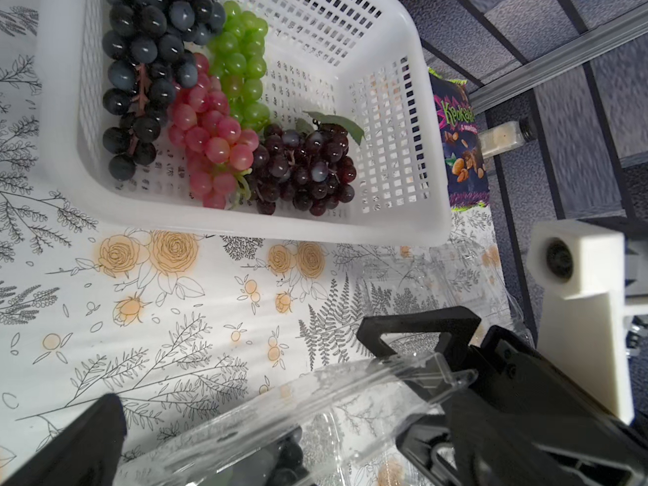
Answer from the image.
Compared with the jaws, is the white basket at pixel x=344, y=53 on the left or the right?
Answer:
Looks like right.
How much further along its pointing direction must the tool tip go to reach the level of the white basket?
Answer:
About 15.6 inches.
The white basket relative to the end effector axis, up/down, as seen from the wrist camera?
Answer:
Just 2.7 inches up.
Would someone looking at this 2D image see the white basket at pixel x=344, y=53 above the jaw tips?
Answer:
Yes.
